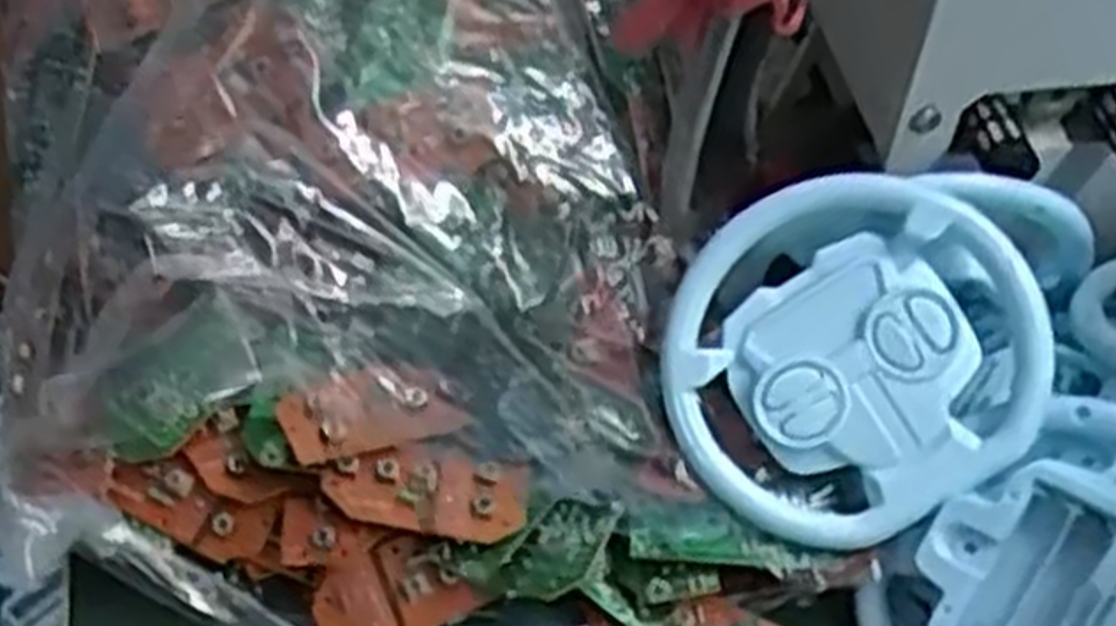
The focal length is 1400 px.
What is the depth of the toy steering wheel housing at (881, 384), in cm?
40.5
